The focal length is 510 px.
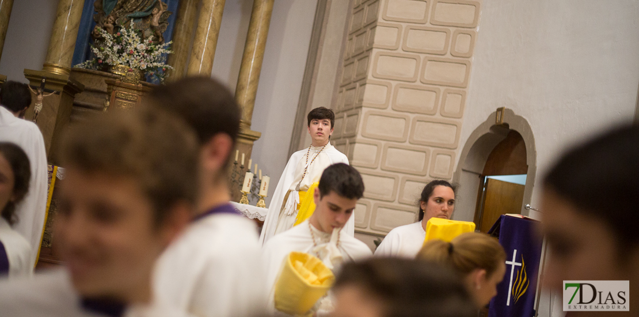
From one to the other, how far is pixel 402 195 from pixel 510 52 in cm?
243

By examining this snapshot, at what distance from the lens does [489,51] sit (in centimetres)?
725

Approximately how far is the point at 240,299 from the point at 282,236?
1213 mm

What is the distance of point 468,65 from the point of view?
7477 mm

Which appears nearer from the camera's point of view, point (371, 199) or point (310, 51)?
point (371, 199)

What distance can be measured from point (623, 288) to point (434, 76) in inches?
267

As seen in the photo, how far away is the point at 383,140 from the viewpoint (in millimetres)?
7535

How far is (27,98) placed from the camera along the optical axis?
3.59 metres

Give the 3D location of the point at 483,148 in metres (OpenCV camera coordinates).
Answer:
(2.31, -0.13, 7.22)

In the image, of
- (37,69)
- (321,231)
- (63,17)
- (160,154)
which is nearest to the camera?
(160,154)

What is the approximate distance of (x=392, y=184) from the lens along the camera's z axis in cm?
745

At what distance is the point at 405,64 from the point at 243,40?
10.3 ft

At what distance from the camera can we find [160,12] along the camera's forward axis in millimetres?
8320

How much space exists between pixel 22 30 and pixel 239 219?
8953 millimetres

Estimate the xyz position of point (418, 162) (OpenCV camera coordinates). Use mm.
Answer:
(1441, 63, 7441)

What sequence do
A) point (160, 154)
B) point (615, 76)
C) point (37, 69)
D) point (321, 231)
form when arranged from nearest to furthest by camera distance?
point (160, 154), point (321, 231), point (615, 76), point (37, 69)

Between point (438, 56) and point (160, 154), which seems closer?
point (160, 154)

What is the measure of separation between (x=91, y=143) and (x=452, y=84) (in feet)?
23.6

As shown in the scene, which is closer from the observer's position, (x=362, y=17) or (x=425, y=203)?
(x=425, y=203)

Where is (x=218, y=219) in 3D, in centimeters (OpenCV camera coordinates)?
(-24, 15, 122)

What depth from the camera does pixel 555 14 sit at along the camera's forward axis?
6.09 metres

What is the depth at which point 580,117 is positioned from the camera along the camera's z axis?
5305 mm

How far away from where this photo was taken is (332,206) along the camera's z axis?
2.38 m
